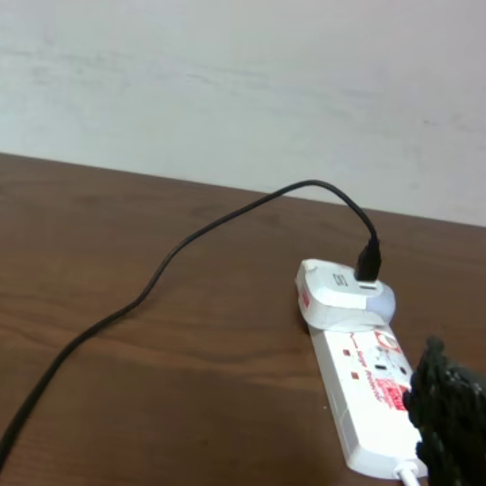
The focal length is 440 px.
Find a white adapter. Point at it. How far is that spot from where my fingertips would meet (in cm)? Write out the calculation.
Where the fingertips would meet: pixel (181, 401), depth ≈ 9.5 cm
White adapter: pixel (346, 305), depth ≈ 32.8 cm
Forward = object depth - fingertip depth = 32.8 - 9.5 = 23.3 cm
Right of the fingertips ≈ 12.3 cm
Down from the fingertips ≈ 1.4 cm
Distance = sqrt(forward^2 + right^2 + down^2) = sqrt(23.3^2 + 12.3^2 + 1.4^2) = 26.4 cm
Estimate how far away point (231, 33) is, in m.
0.525
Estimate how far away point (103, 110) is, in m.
0.581
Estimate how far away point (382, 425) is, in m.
0.268
